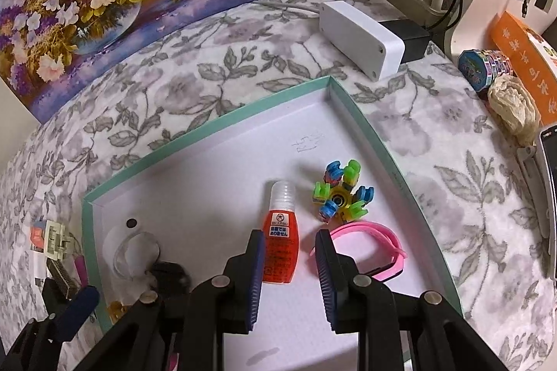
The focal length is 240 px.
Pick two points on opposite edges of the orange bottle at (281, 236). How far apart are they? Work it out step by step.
Real span ≈ 7.5 cm
Endpoints: (281, 180), (281, 284)
Span in pixels = 284 − 180 = 104 px
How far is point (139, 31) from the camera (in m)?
0.296
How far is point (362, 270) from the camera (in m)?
0.160
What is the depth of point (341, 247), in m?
0.169
